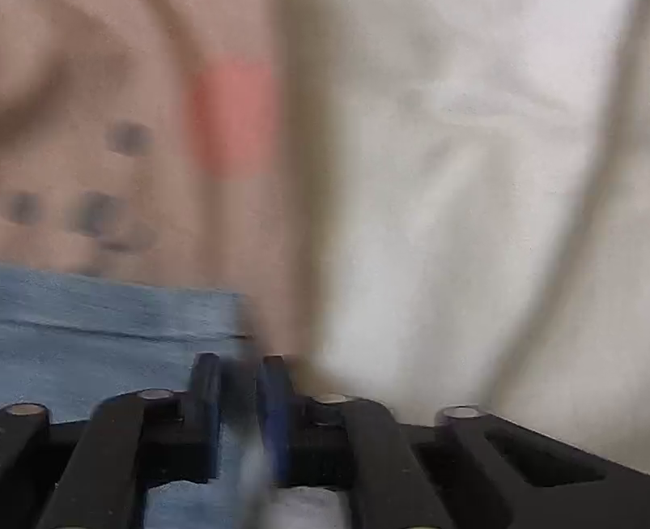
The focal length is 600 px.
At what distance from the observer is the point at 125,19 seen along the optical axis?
0.541ft

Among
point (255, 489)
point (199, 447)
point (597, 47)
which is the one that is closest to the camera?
point (199, 447)

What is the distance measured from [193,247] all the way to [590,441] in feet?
0.421

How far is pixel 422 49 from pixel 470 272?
6.9cm

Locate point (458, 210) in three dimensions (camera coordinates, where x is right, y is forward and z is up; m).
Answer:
(0.038, 0.165, 0.015)

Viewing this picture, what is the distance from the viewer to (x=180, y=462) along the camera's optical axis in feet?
0.289

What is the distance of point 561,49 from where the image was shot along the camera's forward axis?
165mm

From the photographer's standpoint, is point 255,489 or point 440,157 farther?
point 440,157

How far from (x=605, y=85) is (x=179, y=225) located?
0.132 metres

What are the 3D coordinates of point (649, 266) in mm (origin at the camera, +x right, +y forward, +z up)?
(101, 166, -2)

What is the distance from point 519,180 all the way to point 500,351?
0.048 meters

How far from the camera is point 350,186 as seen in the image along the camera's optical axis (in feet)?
0.549

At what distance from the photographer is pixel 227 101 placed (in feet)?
0.533

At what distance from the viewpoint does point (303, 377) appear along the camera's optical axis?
160 mm

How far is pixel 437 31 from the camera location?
6.85 inches

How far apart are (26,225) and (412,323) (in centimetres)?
11.6

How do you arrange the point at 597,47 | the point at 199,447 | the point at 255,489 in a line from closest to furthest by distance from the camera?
the point at 199,447, the point at 255,489, the point at 597,47

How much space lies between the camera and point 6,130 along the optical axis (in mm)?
162

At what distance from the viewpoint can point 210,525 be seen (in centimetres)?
13.7

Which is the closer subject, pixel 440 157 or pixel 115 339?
pixel 115 339

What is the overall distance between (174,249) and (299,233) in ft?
0.116

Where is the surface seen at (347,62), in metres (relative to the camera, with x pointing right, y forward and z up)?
(0.008, 0.172, 0.060)

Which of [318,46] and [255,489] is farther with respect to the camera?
[318,46]
